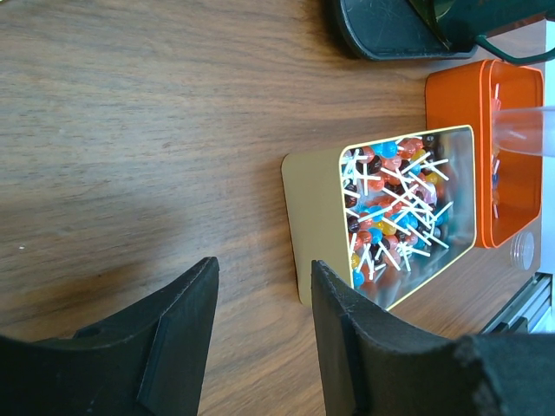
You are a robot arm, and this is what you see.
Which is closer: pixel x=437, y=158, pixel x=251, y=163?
Closer: pixel x=251, y=163
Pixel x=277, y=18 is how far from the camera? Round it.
That's 0.22 metres.
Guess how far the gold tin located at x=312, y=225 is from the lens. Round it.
About 0.22 metres.
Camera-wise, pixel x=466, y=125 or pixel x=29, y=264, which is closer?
pixel x=29, y=264
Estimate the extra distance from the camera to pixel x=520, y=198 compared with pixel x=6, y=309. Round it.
0.28 metres more distance.
